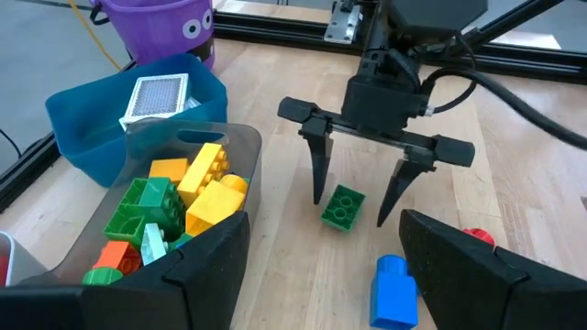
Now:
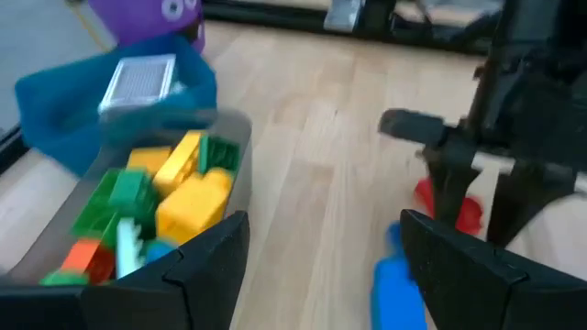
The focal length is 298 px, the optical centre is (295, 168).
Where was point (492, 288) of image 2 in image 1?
on the gripper
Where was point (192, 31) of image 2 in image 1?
[204, 50]
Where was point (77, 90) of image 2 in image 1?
[99, 106]
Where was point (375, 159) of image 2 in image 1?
[372, 167]
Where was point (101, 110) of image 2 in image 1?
[123, 125]
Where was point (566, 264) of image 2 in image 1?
[543, 259]
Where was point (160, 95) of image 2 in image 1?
[177, 111]
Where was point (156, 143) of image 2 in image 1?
[174, 155]
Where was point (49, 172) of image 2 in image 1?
[75, 182]
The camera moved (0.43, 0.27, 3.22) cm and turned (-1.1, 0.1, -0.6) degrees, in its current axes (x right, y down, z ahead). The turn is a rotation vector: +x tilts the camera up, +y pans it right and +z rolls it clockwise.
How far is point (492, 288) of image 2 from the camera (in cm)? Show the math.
Match in image 1: it moves with the camera, so can't triangulate
Depth ≈ 6.2 cm
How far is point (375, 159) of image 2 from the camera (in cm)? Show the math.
Match in image 1: (372, 167)
Lens distortion: small
Corrected for the turn = (372, 167) rotated by (1.1, -0.1, 0.6) degrees = (371, 162)
Disparity in x = 371 − 375 = -4 px, too small to triangulate
Depth ≈ 33.7 cm
